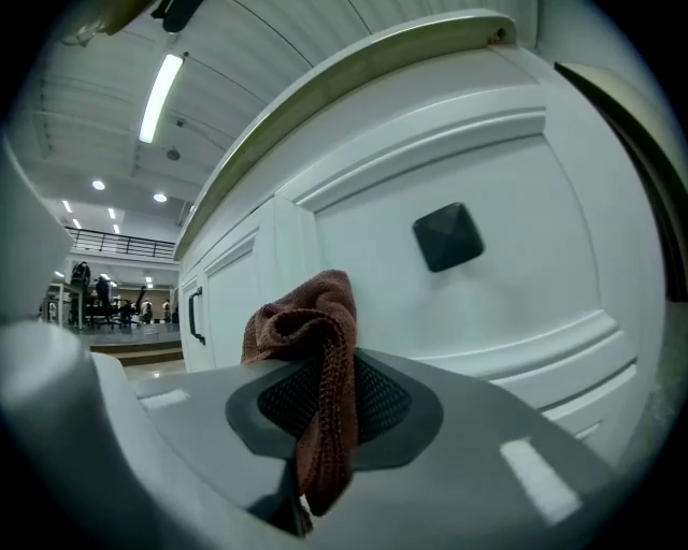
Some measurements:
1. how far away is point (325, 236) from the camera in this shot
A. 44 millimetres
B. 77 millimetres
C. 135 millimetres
C
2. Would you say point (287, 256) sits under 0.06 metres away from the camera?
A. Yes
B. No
B
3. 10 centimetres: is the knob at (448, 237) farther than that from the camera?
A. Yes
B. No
B
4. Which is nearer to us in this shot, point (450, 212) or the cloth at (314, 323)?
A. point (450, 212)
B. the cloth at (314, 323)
A
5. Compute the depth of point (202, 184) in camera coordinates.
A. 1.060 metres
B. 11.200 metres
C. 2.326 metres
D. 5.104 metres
C
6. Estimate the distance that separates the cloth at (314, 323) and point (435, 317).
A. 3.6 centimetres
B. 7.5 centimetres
B
